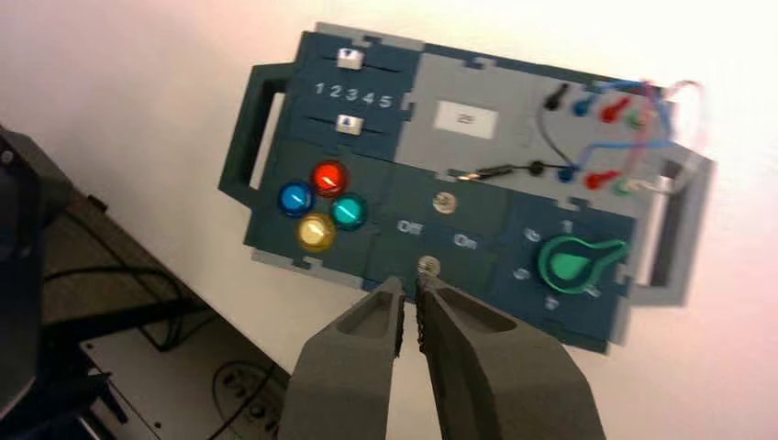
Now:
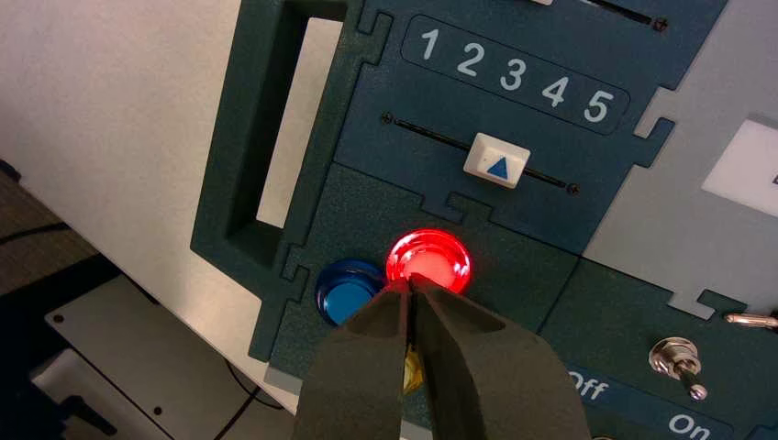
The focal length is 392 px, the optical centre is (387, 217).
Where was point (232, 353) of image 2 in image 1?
[229, 310]
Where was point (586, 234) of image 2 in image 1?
[393, 152]
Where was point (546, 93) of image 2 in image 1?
[365, 99]
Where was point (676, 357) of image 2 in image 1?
[446, 203]
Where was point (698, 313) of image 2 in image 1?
[449, 180]
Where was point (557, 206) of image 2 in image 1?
[379, 142]
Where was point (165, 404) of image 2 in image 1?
[163, 420]
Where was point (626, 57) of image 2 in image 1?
[391, 83]
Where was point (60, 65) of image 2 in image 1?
[145, 142]
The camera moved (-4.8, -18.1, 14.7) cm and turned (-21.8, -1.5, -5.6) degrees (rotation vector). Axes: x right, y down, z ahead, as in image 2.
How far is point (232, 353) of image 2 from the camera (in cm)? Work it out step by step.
In image 1: (229, 310)
Lens distortion: small
With the camera's turn undone = (229, 310) rotated by (21.8, 1.5, 5.6) degrees = (241, 144)
Parallax in y = 144 - 353 = -209 px
Pixels from centre = 144 - 217 = -73 px
Depth = (focal length · move down - pixels from centre · move ahead) / parallax = (392 · (-18.1) - (-73) · 14.7) / (-209) = (-7095.2 - (-1073.1)) / (-209) = -6022.1 / (-209) = 28.8 cm
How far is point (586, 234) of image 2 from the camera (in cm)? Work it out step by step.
In image 1: (393, 152)
Lens distortion: small
With the camera's turn undone = (393, 152) rotated by (21.8, 1.5, 5.6) degrees = (421, -19)
Parallax in y = -19 - 234 = -253 px
Pixels from centre = -19 - 217 = -236 px
Depth = (focal length · move down - pixels from centre · move ahead) / parallax = (392 · (-18.1) - (-236) · 14.7) / (-253) = (-7095.2 - (-3469.2)) / (-253) = -3626 / (-253) = 14.3 cm
